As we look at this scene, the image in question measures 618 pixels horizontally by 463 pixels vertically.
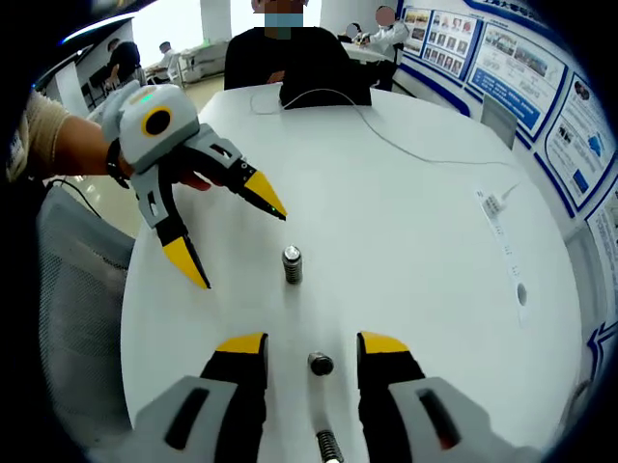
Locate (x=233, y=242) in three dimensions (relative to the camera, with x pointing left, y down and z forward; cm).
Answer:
(8.9, 0.5, 21.6)

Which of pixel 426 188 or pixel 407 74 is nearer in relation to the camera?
pixel 426 188

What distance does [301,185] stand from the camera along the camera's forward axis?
0.866ft

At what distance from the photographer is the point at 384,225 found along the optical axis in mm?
240

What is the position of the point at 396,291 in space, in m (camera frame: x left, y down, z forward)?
(-0.088, 0.057, 0.199)

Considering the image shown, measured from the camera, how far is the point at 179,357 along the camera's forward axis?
0.147 meters

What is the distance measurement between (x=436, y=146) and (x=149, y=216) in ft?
1.674

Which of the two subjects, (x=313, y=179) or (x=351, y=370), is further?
(x=313, y=179)

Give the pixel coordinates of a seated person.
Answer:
[291,58]

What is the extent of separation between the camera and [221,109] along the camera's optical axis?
1.288ft

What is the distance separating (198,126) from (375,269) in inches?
9.02

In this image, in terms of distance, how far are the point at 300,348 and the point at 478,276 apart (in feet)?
0.817

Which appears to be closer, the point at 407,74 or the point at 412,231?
the point at 412,231

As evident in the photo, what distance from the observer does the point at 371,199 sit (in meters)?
0.260

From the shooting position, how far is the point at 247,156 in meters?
0.292

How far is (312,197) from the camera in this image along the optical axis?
25.5 centimetres

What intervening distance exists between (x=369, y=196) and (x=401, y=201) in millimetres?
48

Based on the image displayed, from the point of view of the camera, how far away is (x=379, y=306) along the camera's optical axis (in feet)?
0.625
